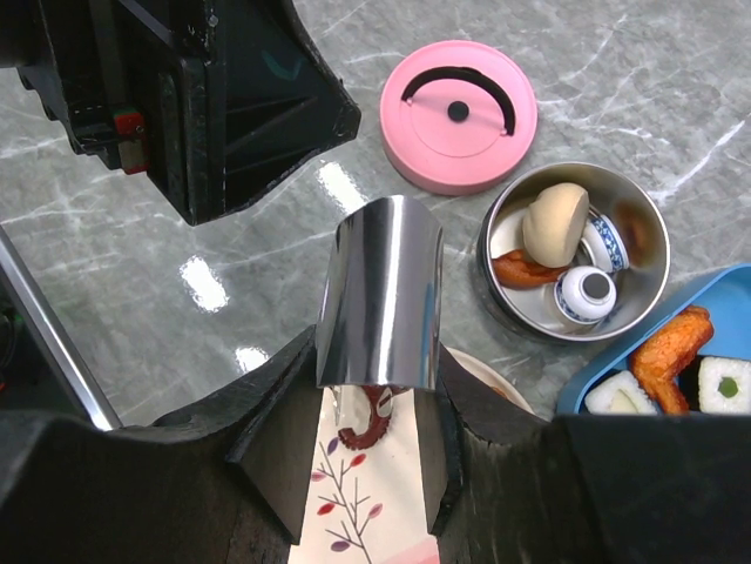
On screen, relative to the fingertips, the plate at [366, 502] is lower.
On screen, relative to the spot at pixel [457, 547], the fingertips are higher.
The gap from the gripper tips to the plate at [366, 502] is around 0.221 metres.
